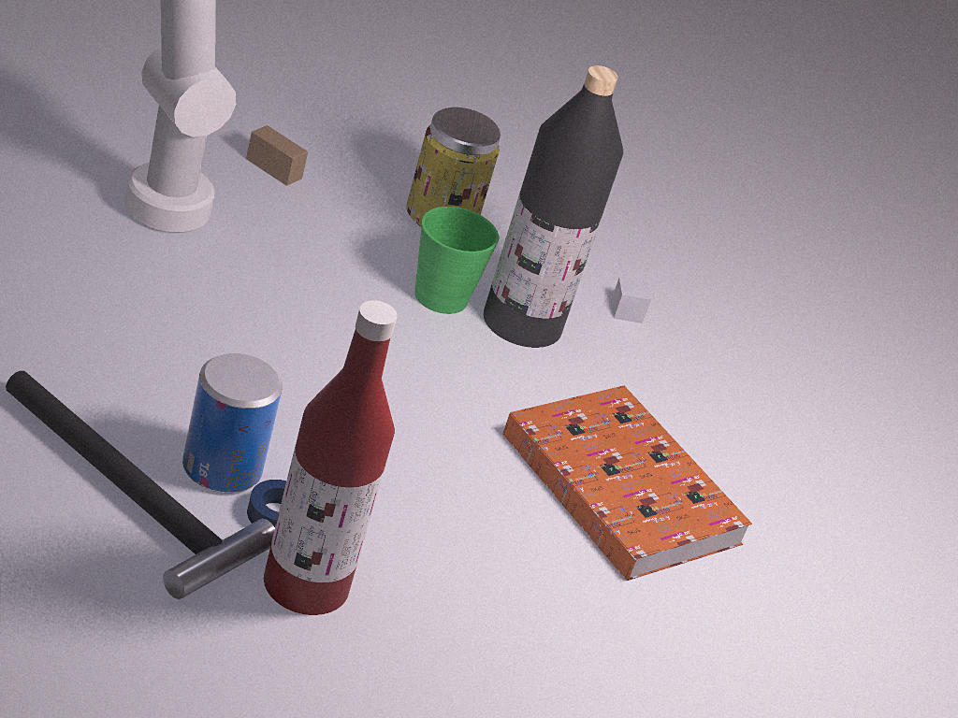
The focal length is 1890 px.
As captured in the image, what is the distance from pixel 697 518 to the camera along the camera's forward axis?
179.8 cm

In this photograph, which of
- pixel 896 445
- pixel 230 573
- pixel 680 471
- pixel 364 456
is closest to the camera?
pixel 364 456

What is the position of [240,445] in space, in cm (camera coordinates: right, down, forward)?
(-21.1, 7.7, 167.1)

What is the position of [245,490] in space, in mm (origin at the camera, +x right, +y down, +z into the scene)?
(-213, 120, 1719)

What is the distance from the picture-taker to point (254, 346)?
6.187 feet

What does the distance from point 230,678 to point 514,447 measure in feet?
1.427

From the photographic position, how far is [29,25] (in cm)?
226.3

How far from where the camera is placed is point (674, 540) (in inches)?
69.46

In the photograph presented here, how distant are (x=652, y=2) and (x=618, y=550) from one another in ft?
3.977

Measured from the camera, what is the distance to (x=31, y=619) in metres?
1.537

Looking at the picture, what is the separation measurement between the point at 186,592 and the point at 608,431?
1.599ft

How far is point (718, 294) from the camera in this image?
85.39 inches

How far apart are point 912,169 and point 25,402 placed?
131.2 cm

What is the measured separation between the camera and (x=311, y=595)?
1602 mm

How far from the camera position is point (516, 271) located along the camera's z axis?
1951 mm

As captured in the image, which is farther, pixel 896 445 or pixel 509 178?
pixel 509 178

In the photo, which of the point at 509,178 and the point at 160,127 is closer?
the point at 160,127
